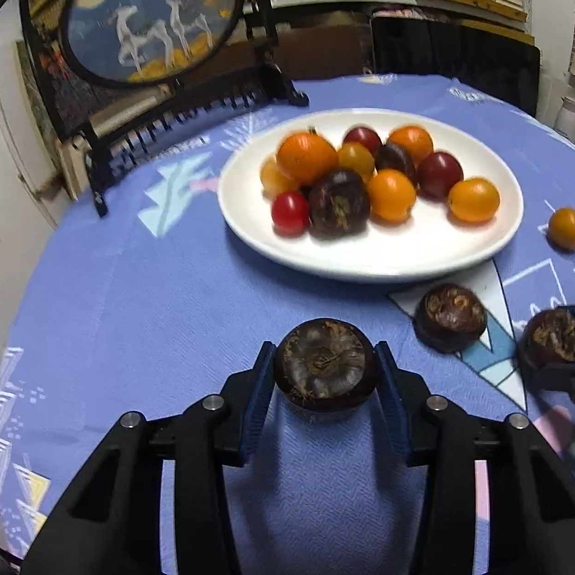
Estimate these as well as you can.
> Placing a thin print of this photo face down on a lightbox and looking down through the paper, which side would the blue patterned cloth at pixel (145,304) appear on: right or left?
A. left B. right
B
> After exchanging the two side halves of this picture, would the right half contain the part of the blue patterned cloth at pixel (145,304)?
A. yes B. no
A
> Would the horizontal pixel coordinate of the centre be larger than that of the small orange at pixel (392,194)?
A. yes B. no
B
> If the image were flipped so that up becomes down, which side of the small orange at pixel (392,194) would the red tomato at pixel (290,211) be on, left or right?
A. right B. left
B
